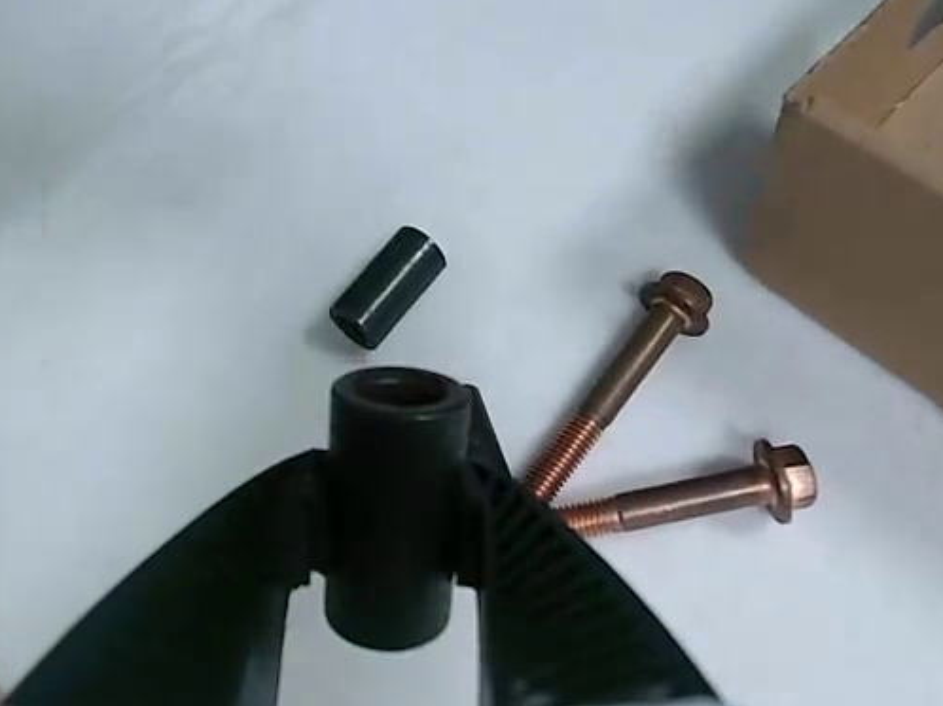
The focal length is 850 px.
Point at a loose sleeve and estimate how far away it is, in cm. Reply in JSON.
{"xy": [389, 284], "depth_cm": 24.0}
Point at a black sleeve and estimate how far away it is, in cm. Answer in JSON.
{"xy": [400, 423], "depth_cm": 11.9}
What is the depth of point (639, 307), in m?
0.243
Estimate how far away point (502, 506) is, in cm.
12.3
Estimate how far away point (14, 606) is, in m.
0.223
